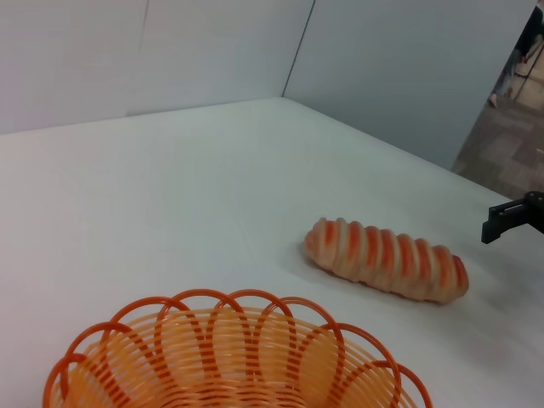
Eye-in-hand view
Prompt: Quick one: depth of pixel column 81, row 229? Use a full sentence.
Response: Pixel column 81, row 229 is at a depth of 14.7 inches.

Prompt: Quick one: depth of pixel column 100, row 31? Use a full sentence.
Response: Pixel column 100, row 31 is at a depth of 19.5 inches.

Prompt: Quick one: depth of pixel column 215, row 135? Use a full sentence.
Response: Pixel column 215, row 135 is at a depth of 24.7 inches.

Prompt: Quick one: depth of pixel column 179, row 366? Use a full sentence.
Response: Pixel column 179, row 366 is at a depth of 11.0 inches.

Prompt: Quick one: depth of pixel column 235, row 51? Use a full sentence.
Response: Pixel column 235, row 51 is at a depth of 28.1 inches.

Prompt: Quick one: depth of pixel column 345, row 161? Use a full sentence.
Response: Pixel column 345, row 161 is at a depth of 27.3 inches.

